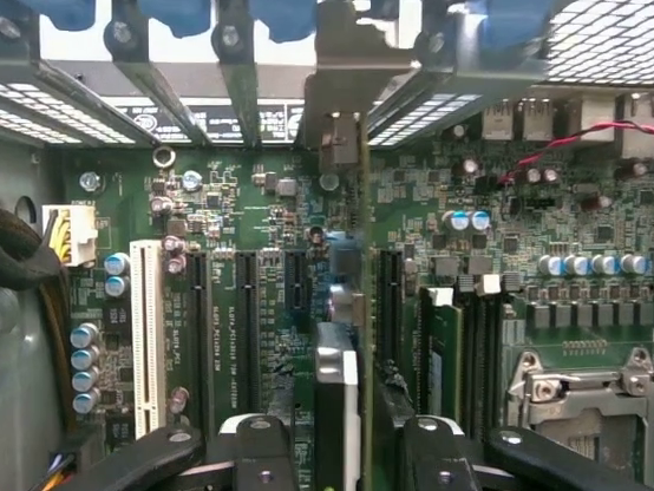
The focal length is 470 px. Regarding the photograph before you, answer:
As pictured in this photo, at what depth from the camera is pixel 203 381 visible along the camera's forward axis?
199 mm

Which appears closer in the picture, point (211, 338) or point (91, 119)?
point (91, 119)

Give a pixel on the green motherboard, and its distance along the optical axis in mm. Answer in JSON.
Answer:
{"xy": [255, 251], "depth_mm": 199}

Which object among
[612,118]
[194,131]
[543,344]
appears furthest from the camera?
[543,344]

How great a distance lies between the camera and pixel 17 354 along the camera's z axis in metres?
0.166

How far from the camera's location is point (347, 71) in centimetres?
9.6

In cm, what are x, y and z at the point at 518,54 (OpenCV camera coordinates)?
(3.9, -3.9, 9.6)

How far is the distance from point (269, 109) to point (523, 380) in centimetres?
16.8

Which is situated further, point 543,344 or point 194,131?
point 543,344

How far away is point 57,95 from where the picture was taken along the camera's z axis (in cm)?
10.9

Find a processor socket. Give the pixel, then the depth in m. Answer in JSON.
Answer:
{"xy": [580, 392], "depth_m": 0.217}

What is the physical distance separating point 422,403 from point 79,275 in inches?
6.23

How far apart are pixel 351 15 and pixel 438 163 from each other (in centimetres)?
12.5

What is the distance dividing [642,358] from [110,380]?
0.245 m

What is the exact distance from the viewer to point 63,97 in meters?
0.110

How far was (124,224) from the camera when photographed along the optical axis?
193 mm

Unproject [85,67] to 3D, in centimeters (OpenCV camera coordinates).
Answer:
(-5.0, -3.7, 9.4)

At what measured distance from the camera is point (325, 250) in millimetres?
203

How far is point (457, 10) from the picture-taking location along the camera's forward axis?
9.3 centimetres

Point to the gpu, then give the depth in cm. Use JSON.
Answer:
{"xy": [338, 408], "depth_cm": 13.1}
